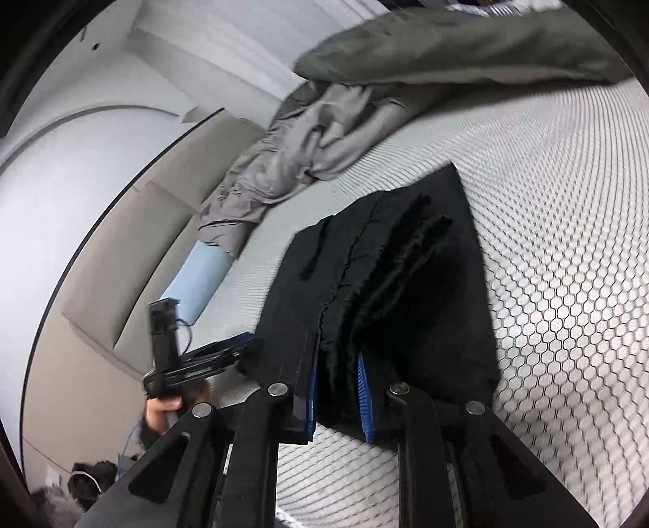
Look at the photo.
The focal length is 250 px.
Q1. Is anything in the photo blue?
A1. Yes, a few things are.

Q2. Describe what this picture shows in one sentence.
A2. A black gripper reaches toward a folded black cloth on a bed with a patterned light grey surface, with a grey duvet pushed back and a hand holding another black device at the left.

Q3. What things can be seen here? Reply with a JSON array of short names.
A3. ["folded black cloth", "black gripper jaws", "bed with a patterned light grey surface", "crumpled grey duvet", "beige headboard", "pale blue pillow", "hand holding a black device"]

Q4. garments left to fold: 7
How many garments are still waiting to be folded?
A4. There are 7 garments left to fold.

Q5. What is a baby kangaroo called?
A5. A joey

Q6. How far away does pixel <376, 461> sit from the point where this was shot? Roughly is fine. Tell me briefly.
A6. 15cm or so.

